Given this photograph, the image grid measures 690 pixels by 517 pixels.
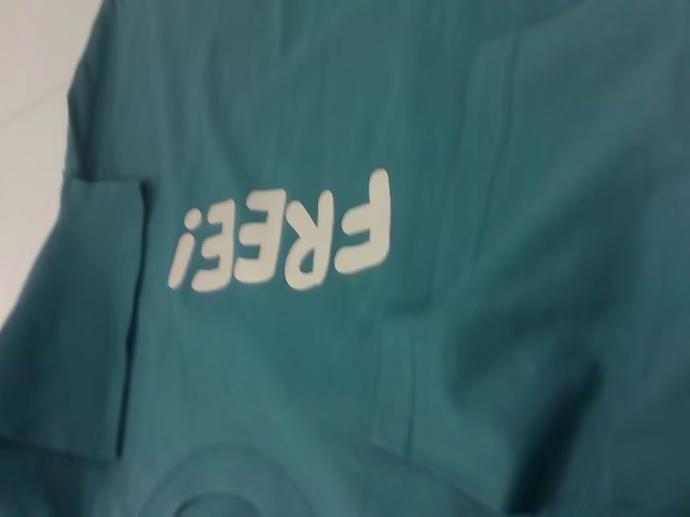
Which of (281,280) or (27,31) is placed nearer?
(281,280)

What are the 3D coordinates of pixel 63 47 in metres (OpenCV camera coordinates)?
(-0.285, -0.211, 0.652)

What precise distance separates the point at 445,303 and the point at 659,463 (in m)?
0.090

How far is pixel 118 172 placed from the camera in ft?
1.641

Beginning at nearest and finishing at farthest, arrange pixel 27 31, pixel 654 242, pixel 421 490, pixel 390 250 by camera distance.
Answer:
pixel 654 242 < pixel 421 490 < pixel 390 250 < pixel 27 31

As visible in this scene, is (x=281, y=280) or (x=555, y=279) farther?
(x=281, y=280)

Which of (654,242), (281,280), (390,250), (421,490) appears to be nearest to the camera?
(654,242)

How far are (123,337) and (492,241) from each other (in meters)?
0.279

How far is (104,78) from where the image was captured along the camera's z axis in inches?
21.70

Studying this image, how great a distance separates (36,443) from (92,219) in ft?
0.537

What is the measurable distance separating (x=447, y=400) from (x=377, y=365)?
0.148ft

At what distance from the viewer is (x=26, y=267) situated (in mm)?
593

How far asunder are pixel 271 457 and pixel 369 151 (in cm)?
15.7

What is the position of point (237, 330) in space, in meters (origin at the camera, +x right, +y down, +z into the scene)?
(-0.063, 0.038, 0.359)

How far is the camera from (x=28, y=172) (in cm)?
64.2

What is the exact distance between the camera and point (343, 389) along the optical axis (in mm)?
296

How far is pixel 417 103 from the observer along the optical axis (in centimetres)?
30.7

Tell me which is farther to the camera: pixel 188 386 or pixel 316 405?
pixel 188 386

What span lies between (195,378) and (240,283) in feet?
0.201

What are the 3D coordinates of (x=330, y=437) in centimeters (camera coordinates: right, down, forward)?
(-1.0, 7.9, 29.5)

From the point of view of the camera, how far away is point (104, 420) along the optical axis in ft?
1.408

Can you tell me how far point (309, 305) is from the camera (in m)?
0.325

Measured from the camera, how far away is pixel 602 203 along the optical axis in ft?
0.759
